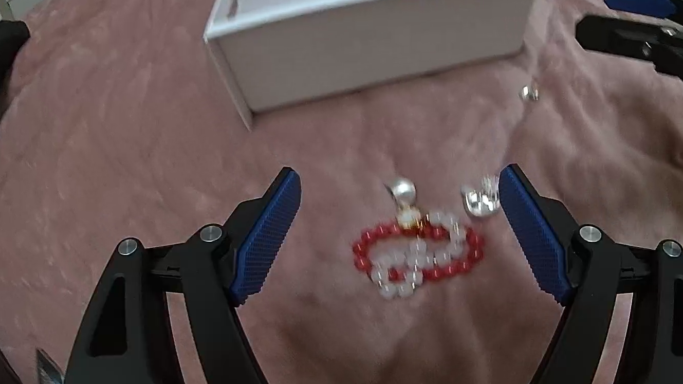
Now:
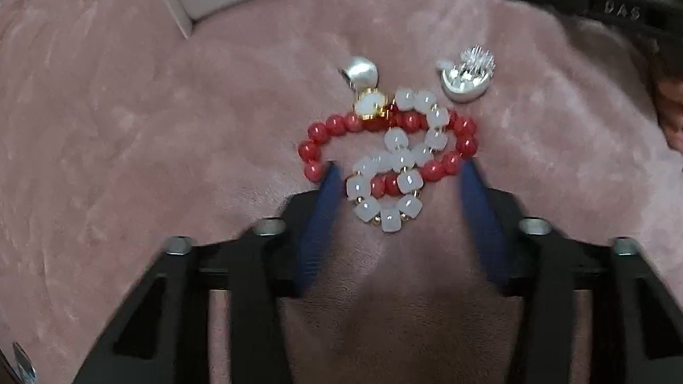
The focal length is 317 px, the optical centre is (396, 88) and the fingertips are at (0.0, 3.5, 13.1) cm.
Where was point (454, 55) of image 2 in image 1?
[475, 180]
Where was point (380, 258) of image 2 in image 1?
[409, 327]
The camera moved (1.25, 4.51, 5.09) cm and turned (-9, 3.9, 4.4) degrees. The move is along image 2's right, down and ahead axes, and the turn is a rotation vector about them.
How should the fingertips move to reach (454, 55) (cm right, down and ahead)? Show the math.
Match in image 1: (475, 180)
Lens distortion: too large to triangulate
Estimated depth ≈ 17.5 cm
Right of the camera = (x − centre x) × depth ÷ focal length = (454 − 396) × 17.5 ÷ 317 = 3.2 cm
Down from the camera = (y − centre y) × depth ÷ focal length = (55 − 88) × 17.5 ÷ 317 = -1.8 cm
From the fingertips = (right, down, depth) − fingertips = (3.2, -1.8, 17.5) − (0.0, 3.5, 13.1) = (3.2, -5.3, 4.4) cm
Between the fingers? no
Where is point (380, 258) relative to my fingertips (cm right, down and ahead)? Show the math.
Match in image 1: (409, 327)
Lens distortion: too large to triangulate
Estimated depth ≈ 11.1 cm
Right of the camera ≈ -0.6 cm
Down from the camera ≈ 6.6 cm
From the fingertips = (right, down, depth) − fingertips = (-0.6, 6.6, 11.1) − (0.0, 3.5, 13.1) = (-0.6, 3.1, -2.0) cm
Between the fingers? no
